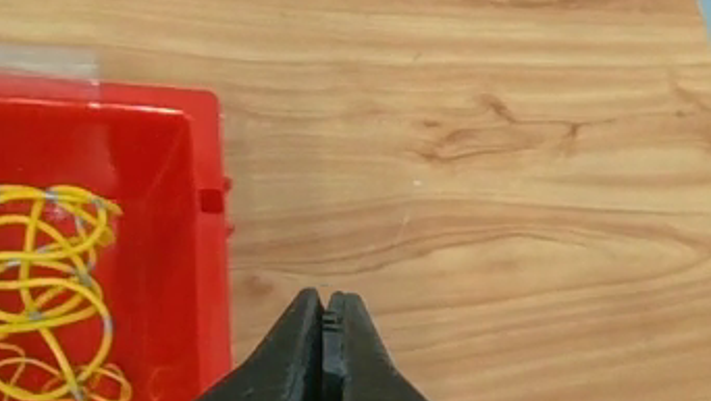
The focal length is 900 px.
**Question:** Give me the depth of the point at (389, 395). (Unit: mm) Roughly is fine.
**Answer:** 98

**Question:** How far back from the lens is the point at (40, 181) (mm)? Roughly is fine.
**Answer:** 298

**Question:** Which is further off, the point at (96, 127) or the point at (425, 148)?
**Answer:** point at (425, 148)

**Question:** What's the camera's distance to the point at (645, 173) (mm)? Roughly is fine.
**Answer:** 423

